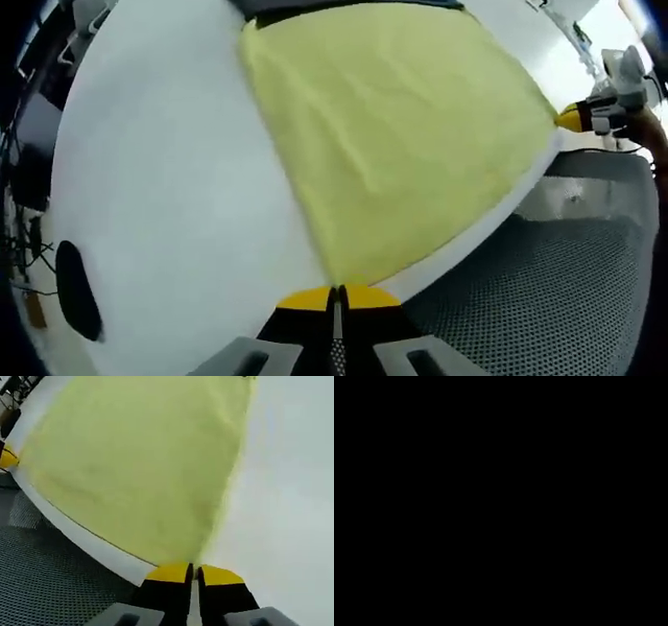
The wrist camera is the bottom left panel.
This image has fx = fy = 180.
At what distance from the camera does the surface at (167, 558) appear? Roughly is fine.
13 cm
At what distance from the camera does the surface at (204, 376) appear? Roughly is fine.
18 cm
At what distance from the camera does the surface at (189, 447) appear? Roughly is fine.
15 cm
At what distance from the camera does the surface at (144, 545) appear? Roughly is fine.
14 cm
